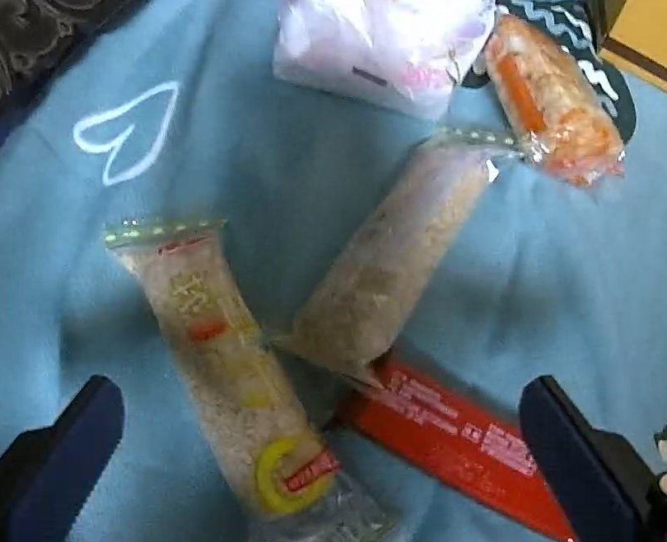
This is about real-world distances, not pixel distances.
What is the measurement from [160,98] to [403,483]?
167 mm

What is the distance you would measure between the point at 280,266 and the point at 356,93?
8.8 cm

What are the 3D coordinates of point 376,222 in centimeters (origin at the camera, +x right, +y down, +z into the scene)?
(1.5, -1.7, 17.9)

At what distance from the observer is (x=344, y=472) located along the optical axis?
149 millimetres

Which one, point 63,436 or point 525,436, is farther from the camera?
point 525,436

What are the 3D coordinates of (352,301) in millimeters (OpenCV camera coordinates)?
(6, 10, 158)

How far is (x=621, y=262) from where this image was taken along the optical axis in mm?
201

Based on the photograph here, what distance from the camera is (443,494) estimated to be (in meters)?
0.151

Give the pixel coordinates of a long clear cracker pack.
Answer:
(236,381)

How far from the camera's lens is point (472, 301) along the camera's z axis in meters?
0.186

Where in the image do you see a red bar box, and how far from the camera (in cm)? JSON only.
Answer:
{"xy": [450, 441], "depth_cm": 14.7}

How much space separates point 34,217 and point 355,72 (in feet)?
0.463

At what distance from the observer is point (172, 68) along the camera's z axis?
191 mm

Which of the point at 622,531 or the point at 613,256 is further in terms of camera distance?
the point at 613,256

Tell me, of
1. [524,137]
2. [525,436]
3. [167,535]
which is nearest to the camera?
[525,436]

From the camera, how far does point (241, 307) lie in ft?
0.502

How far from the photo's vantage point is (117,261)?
16.5 centimetres

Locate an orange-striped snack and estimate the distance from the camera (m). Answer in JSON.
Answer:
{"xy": [553, 100], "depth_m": 0.198}

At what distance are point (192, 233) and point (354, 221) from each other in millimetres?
63

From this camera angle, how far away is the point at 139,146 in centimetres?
17.8
